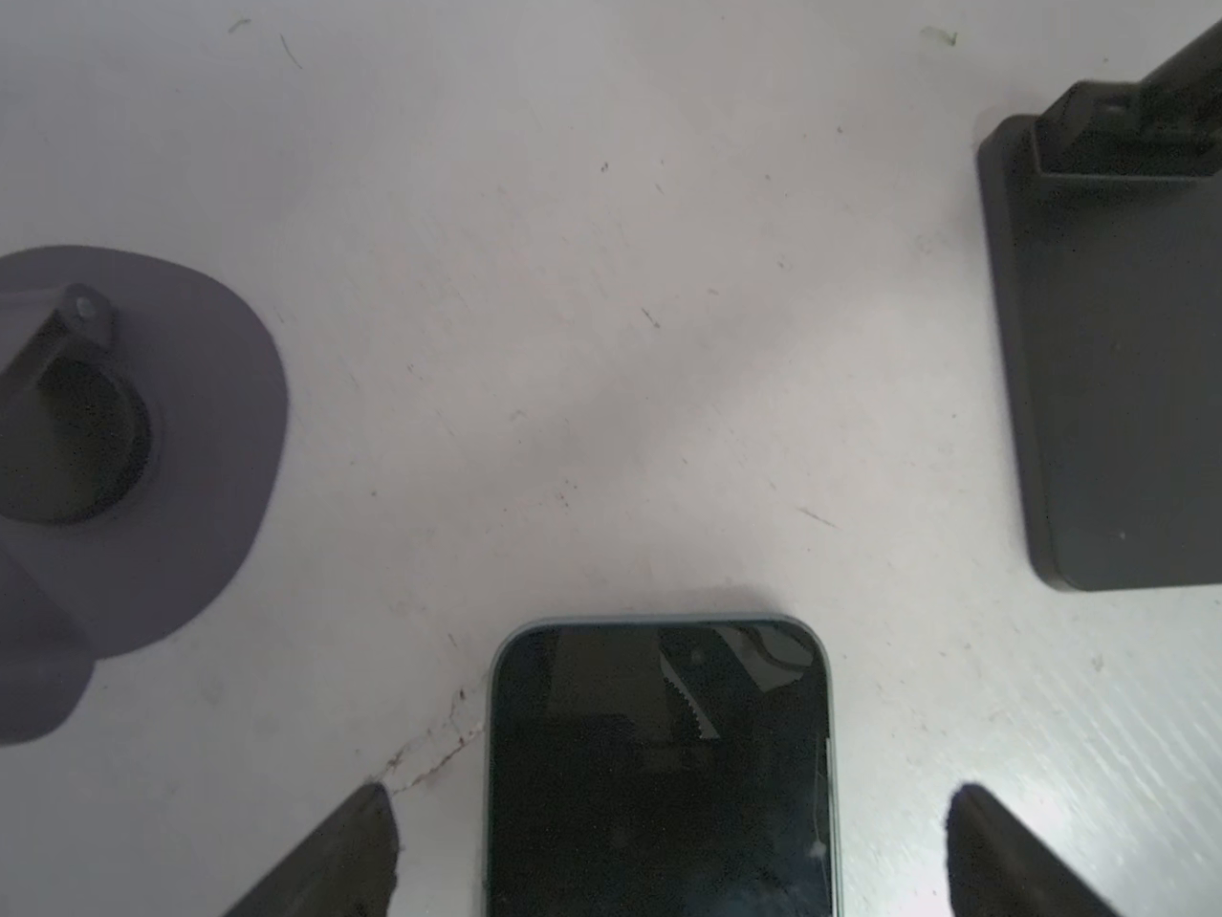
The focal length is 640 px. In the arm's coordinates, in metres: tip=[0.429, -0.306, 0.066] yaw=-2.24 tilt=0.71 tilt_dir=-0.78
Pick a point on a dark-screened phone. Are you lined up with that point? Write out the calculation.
Dark-screened phone: at (660, 796)
Going straight down, the gripper lands at: (623, 739)
Gap right in the picture ≈ 0.008 m
Gap up in the picture ≈ -0.010 m
Picture right, in the arm's axes = (cos(yaw), sin(yaw)) = (cos(-2.24), sin(-2.24)) = (-0.620, -0.784)
Picture up, in the arm's axes = (-sin(yaw), cos(yaw)) = (0.784, -0.620)
Move = gap right × picture right + gap up × picture up = 0.008 × (-0.620, -0.784) + (-0.010) × (0.784, -0.620) = (-0.013, 0.000) m
Goal = tip + move = (0.429, -0.306) + (-0.013, 0.000) = (0.416, -0.306) m
Length of the move = √((-0.013)² + 0.000²) = 0.013 m
Lined up (within 0.02 m)? 0.013 < 0.02, so yes
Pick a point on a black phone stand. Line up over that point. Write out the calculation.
Black phone stand: at (1140, 360)
Going straight down, the gripper lands at: (623, 739)
Gap right in the picture ≈ 0.132 m
Gap up in the picture ≈ 0.081 m
Picture right, in the arm's axes = (cos(yaw), sin(yaw)) = (cos(-2.24), sin(-2.24)) = (-0.620, -0.784)
Picture up, in the arm's axes = (-sin(yaw), cos(yaw)) = (0.784, -0.620)
Move = gap right × picture right + gap up × picture up = 0.132 × (-0.620, -0.784) + 0.081 × (0.784, -0.620) = (-0.018, -0.154) m
Goal = tip + move = (0.429, -0.306) + (-0.018, -0.154) = (0.411, -0.460) m
Length of the move = √((-0.018)² + (-0.154)²) = 0.155 m
Lined up already (within 0.02 m)? 0.155 ≥ 0.02, so no
